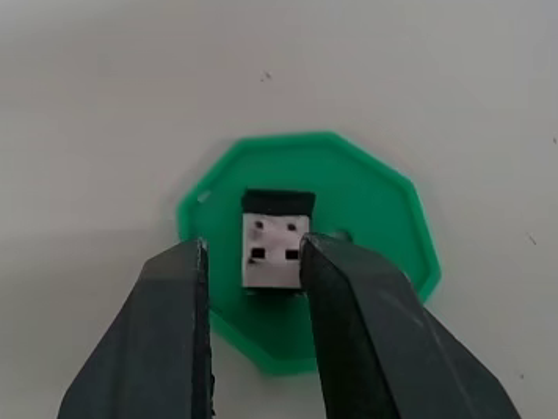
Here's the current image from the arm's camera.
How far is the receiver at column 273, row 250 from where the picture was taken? The camera is 11.3 cm from the receiver at column 273, row 250.
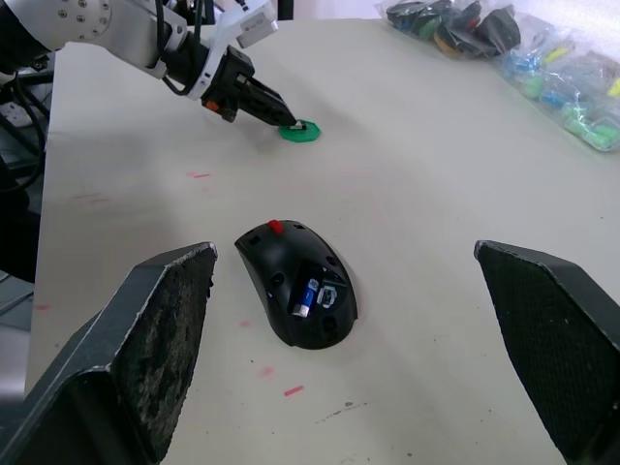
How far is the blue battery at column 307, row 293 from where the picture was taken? The camera is 23.2 cm from the blue battery at column 307, row 293.
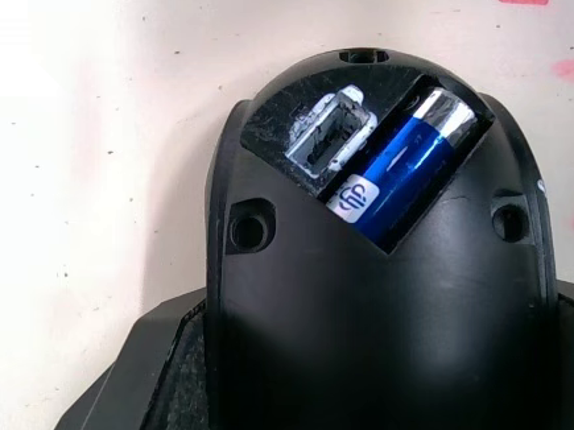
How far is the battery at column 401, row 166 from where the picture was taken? The camera is 8.0 cm from the battery at column 401, row 166.
